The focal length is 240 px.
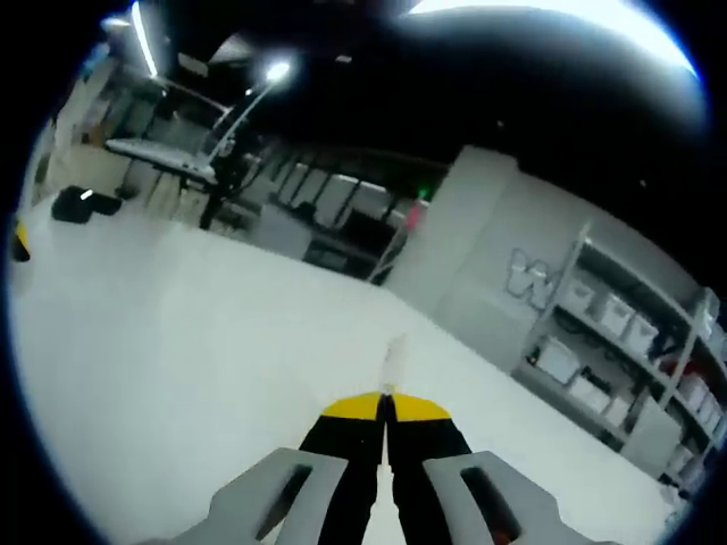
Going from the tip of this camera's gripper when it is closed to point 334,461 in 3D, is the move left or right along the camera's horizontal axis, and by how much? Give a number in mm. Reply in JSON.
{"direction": "left", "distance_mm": 24}

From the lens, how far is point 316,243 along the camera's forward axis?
2.029m

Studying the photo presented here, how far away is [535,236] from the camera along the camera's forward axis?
215.6cm

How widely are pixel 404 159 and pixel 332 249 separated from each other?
251.4 centimetres

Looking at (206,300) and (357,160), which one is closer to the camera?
(206,300)

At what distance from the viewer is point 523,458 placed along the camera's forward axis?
0.252 meters

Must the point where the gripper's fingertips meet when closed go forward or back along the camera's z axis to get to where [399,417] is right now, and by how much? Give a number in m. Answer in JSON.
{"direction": "back", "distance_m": 0.047}

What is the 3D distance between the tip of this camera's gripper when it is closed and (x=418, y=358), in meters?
0.367

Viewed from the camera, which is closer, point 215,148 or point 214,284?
point 214,284

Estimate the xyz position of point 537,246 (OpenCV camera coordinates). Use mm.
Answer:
(1668, -371, 2132)

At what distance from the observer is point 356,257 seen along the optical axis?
2440 millimetres

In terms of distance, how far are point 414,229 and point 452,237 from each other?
18.19 inches

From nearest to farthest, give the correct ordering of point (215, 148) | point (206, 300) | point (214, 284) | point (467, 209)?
point (206, 300)
point (214, 284)
point (215, 148)
point (467, 209)

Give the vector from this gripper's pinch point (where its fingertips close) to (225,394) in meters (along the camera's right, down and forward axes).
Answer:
(-0.137, 0.036, 0.022)

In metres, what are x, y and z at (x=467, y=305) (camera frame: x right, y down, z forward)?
(0.435, 0.120, 1.139)

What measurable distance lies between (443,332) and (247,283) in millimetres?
675

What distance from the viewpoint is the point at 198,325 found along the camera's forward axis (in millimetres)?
196

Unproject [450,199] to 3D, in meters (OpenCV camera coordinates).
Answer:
(0.787, -0.926, 2.501)

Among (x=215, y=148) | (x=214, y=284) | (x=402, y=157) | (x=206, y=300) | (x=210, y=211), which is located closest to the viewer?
(x=206, y=300)

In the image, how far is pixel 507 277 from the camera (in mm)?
2266

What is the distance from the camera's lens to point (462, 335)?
43.76 inches

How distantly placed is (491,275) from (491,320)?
1.455 metres

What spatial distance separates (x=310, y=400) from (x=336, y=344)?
141 millimetres

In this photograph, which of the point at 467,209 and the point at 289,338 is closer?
the point at 289,338

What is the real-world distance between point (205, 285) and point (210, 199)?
38.9 centimetres

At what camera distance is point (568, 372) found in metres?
1.475

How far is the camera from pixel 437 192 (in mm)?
2587
